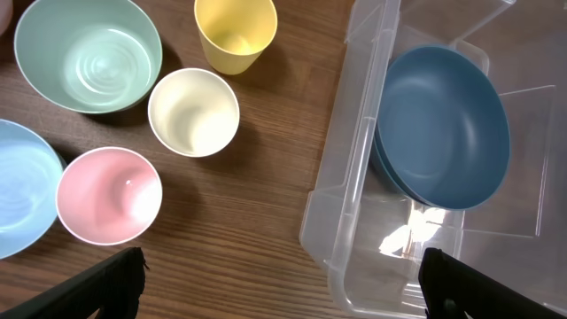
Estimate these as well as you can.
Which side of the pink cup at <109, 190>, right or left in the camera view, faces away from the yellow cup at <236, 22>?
left

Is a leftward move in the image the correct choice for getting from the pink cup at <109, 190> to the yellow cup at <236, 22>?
no

